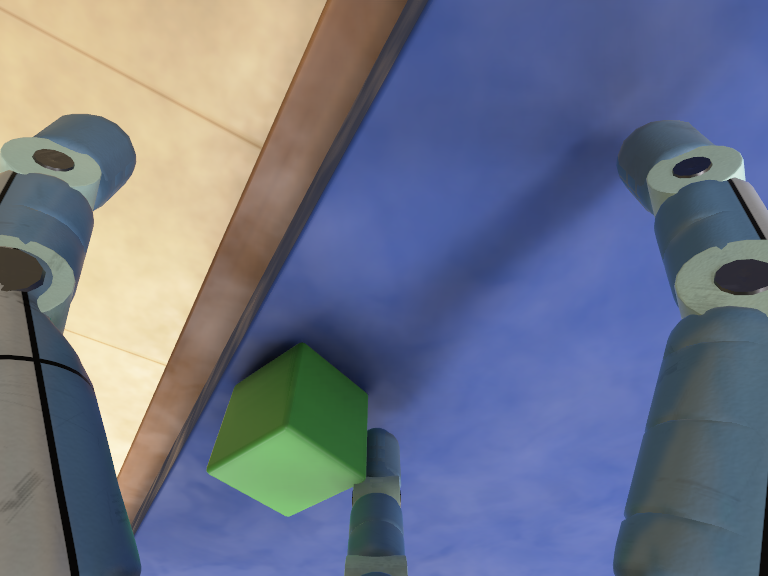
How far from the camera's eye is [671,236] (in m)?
0.083

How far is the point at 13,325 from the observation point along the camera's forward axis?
5.9cm

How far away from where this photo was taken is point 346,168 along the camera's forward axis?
0.132 metres

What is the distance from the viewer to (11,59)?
797mm

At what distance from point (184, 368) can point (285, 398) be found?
0.518ft

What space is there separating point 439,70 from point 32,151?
93 mm

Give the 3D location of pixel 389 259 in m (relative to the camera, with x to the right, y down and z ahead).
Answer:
(0.002, -0.010, 0.151)

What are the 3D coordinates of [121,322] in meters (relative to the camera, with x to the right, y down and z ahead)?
(-0.670, 0.088, 1.150)

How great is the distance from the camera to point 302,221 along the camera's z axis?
0.156 m

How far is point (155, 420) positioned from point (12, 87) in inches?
34.05

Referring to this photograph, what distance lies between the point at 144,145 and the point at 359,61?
867 mm

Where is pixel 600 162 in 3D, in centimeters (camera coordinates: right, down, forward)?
(6.3, -3.7, 13.2)

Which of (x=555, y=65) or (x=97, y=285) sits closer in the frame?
(x=555, y=65)

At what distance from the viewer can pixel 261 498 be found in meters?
0.162

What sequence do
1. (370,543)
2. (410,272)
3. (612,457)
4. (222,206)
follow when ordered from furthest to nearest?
(222,206)
(612,457)
(410,272)
(370,543)

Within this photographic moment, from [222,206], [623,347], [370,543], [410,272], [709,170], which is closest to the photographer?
[709,170]

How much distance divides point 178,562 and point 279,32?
78.8 cm

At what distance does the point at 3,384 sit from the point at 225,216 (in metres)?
0.986

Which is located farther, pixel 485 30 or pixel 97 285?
pixel 97 285

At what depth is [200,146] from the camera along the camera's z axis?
2.918 ft

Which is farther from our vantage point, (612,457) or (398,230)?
(612,457)

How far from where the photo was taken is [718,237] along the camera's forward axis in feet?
0.242

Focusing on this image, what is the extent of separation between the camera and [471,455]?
0.216 metres
